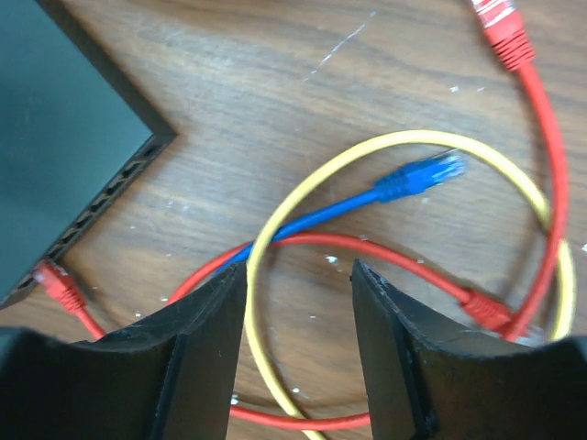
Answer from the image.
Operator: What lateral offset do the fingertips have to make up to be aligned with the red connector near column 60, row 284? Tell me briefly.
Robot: Should be 140 millimeters to the left.
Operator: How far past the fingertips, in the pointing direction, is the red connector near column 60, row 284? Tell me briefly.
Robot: Estimated 25 millimeters.
